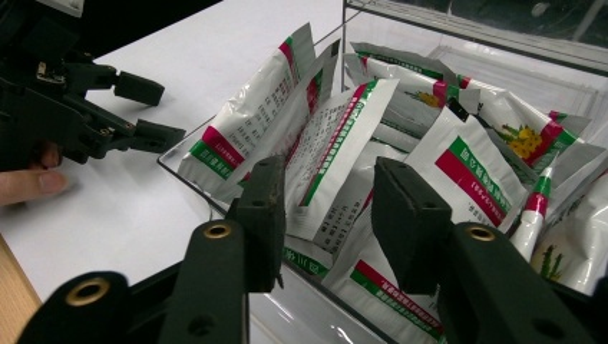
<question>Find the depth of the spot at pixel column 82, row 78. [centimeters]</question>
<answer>About 25.4 cm</answer>
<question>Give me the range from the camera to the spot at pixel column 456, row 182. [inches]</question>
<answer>About 4.6 in</answer>
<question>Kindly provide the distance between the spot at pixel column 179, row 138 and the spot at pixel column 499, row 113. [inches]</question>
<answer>About 9.0 in</answer>
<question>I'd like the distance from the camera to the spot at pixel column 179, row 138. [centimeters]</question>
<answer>About 26.2 cm</answer>
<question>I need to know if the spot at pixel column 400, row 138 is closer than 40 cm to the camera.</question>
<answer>Yes</answer>
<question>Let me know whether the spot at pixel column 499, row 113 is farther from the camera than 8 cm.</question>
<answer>Yes</answer>
